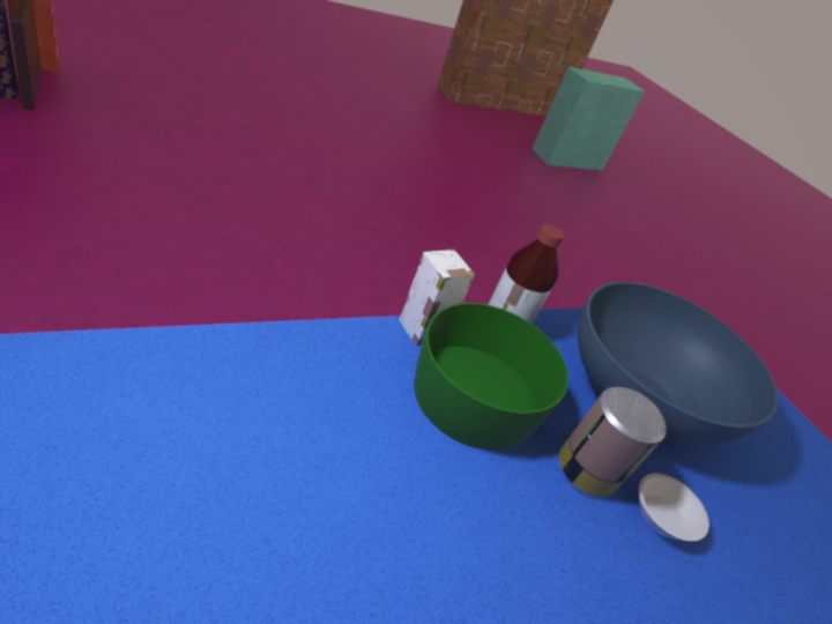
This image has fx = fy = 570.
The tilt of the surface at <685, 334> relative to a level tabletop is 64 degrees.
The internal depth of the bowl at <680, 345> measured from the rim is 10 cm.
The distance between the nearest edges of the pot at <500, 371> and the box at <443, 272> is 1 cm.
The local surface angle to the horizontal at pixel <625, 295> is 81 degrees.
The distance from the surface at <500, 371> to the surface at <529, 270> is 14 cm.
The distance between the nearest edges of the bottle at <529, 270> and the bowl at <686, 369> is 5 cm.
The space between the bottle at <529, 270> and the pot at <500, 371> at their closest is 2 cm.
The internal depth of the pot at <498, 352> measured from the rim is 7 cm.
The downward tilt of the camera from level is 38 degrees.
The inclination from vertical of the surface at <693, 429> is 8 degrees.
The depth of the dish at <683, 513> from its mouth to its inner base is 2 cm.
